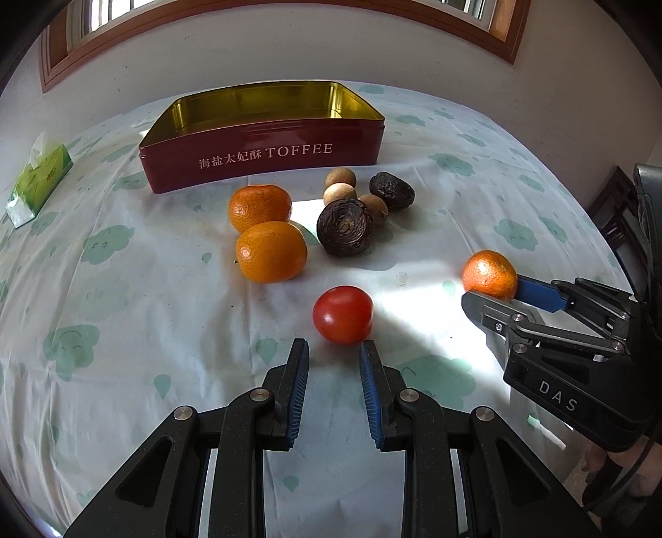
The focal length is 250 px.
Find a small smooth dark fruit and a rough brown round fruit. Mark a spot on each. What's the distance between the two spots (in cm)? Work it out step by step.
Small smooth dark fruit: pixel (396, 193), depth: about 18.1 cm
Rough brown round fruit: pixel (339, 191), depth: about 17.6 cm
Offset across the image: about 4.4 cm
Depth offset = 18.1 - 17.6 = 0.5 cm
Total distance = sqrt(offset across the image^2 + depth offset^2) = sqrt(4.4^2 + 0.5^2) = 4.4 cm
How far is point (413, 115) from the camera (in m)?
0.37
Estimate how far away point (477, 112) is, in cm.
52.1
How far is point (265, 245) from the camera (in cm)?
13.0
